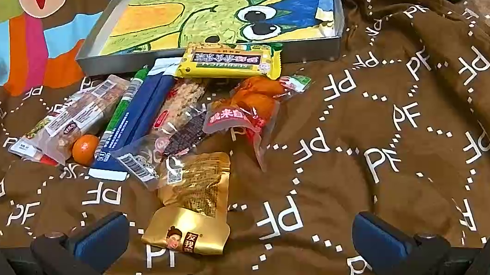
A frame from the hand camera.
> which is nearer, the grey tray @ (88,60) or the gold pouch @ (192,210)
the gold pouch
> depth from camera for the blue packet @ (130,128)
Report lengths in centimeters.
approx. 33.4 centimeters
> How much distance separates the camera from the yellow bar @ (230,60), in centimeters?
approx. 36.2 centimeters
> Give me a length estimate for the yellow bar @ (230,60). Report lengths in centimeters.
approx. 10.7 centimeters
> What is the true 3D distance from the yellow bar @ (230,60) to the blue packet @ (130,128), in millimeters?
approx. 126 millimeters
